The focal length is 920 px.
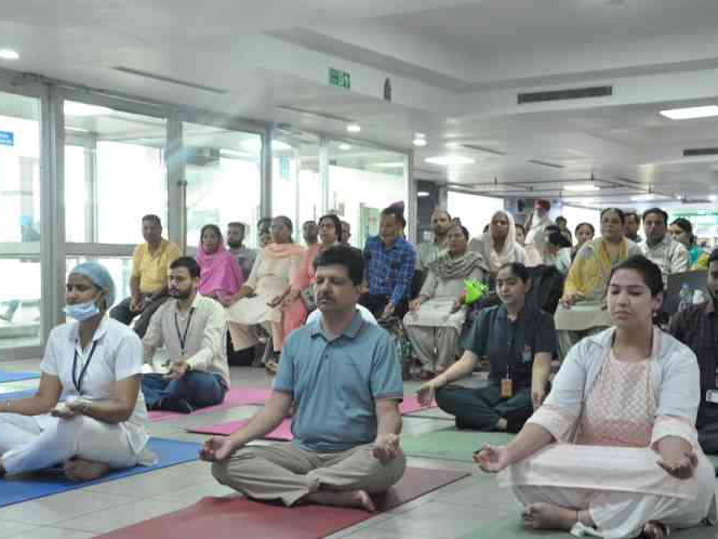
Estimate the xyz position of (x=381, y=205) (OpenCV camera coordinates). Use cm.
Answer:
(35, -100, 1430)

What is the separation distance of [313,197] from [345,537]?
9.45 m

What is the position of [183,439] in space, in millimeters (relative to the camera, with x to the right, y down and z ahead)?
(-954, 924, 4980)

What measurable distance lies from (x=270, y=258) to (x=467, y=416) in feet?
12.4

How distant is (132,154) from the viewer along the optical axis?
968 cm

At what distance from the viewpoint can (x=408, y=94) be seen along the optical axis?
33.0 feet

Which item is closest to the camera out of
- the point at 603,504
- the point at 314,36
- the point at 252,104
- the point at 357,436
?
the point at 603,504

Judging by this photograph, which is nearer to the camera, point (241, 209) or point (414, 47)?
point (414, 47)

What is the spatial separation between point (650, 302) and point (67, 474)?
8.22ft

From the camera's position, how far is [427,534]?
3164mm

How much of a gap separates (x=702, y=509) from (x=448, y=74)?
7325 millimetres

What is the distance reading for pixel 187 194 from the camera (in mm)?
10242

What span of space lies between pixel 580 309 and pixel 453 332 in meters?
1.11

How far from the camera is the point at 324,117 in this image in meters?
10.8

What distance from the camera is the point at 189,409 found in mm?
5918

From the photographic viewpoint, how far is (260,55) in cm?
809

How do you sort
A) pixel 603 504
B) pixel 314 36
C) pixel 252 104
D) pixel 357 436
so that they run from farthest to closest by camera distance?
pixel 252 104 > pixel 314 36 > pixel 357 436 > pixel 603 504

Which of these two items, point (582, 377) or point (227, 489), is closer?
point (582, 377)

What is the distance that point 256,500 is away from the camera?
3512 millimetres

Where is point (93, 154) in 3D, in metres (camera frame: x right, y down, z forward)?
(-2.68, -1.16, 9.26)

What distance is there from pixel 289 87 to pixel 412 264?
7.65 feet

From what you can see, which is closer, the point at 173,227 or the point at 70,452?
the point at 70,452

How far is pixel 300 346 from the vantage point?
3.55 meters
